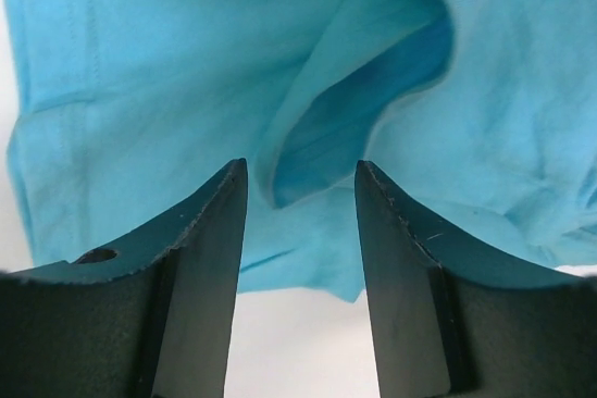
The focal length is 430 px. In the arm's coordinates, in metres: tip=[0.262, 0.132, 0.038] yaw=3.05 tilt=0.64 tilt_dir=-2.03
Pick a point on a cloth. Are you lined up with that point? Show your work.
Cloth: at (454, 49)
Where the gripper would land if lowered straight down: (284, 207)
Gap right in the picture ≈ 0.049 m
Gap up in the picture ≈ 0.059 m
Picture right, in the arm's axes = (cos(yaw), sin(yaw)) = (cos(3.05), sin(3.05)) = (-0.996, 0.091)
Picture up, in the arm's axes = (-sin(yaw), cos(yaw)) = (-0.091, -0.996)
Move = gap right × picture right + gap up × picture up = 0.049 × (-0.996, 0.091) + 0.059 × (-0.091, -0.996) = (-0.054, -0.054) m
New position = tip + move = (0.262, 0.132) + (-0.054, -0.054) = (0.208, 0.078) m
Distance to move = √((-0.054)² + (-0.054)²) = 0.076 m
Lined up (within 0.02 m)? 0.076 ≥ 0.02, so no
